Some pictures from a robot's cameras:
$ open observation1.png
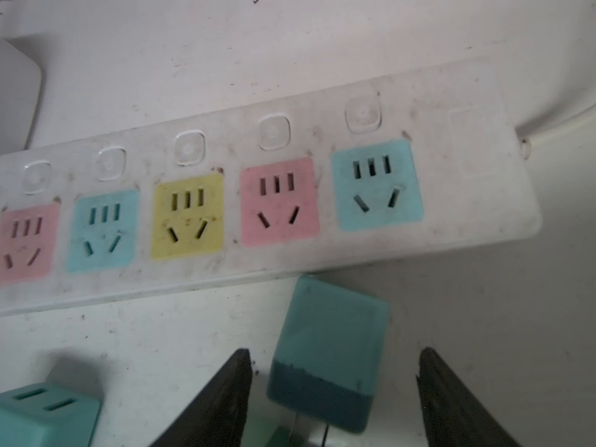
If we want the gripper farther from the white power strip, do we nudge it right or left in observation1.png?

left

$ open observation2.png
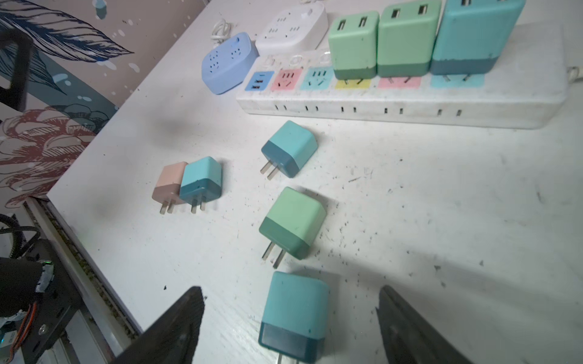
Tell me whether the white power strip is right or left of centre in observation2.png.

right

